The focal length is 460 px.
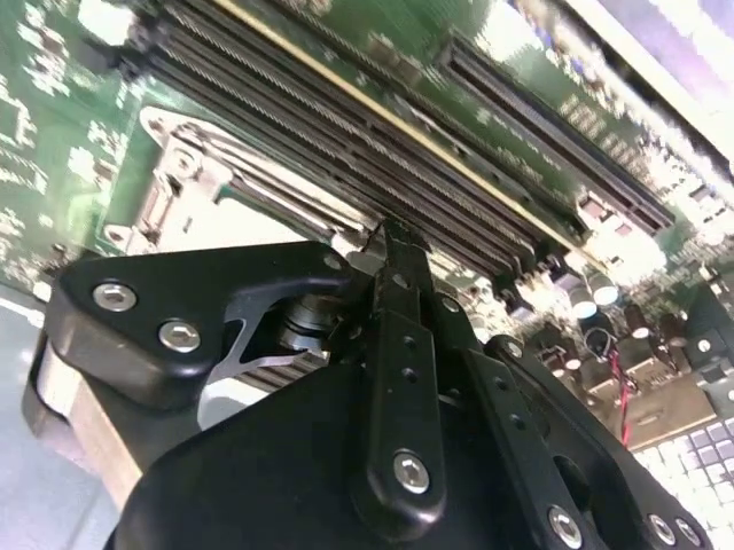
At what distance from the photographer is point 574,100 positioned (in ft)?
0.412

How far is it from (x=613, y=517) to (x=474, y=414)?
0.030m

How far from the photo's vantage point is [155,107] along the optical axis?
0.450ft

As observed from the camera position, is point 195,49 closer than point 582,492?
No

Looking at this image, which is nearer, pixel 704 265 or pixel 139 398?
pixel 139 398

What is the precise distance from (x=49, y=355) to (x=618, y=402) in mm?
204

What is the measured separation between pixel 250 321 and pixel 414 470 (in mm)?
46

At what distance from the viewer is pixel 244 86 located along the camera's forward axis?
129 mm

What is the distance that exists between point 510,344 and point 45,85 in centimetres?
15.6

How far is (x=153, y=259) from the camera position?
0.267ft

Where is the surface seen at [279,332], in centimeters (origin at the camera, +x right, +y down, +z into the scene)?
(-2.0, 1.4, 10.6)

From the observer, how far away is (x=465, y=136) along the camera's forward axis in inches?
5.34

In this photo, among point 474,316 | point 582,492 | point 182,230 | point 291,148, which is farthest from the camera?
point 474,316

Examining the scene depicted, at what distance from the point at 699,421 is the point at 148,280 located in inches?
7.44

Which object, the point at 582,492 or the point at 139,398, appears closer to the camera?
the point at 139,398

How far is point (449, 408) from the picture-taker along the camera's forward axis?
90 mm

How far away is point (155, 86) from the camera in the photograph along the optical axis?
13.4cm

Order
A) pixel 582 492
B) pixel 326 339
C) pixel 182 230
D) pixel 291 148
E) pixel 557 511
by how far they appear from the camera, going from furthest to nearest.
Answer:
pixel 182 230 > pixel 291 148 > pixel 326 339 > pixel 582 492 > pixel 557 511

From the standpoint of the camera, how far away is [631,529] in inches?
2.95

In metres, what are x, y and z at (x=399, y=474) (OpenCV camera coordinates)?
(0.005, 0.027, 0.061)

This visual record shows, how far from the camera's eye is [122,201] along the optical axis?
163 mm

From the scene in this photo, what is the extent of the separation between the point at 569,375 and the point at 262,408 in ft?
0.555

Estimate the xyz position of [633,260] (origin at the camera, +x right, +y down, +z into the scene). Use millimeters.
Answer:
(96, -4, 161)
